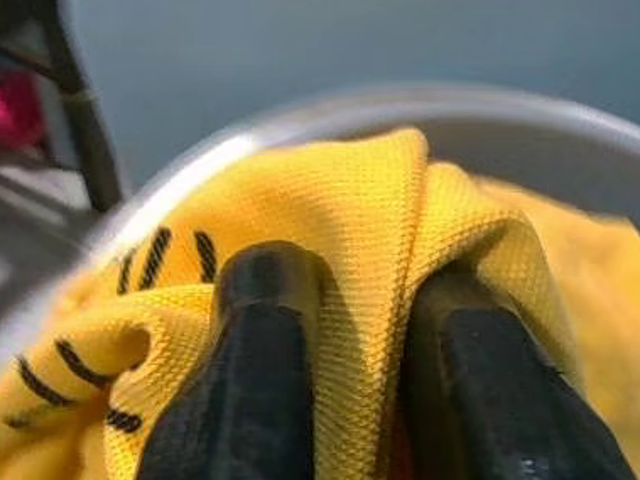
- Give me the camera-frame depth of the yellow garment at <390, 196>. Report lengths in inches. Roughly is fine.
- Around 4 in.
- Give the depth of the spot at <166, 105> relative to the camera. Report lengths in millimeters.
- Maybe 367 mm.
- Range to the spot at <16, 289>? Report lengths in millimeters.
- I'd estimate 927 mm.
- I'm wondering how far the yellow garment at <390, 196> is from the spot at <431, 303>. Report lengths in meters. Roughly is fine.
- The distance is about 0.02 m.
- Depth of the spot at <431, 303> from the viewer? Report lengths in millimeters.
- 78 mm or so.
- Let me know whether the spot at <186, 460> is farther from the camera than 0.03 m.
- Yes.
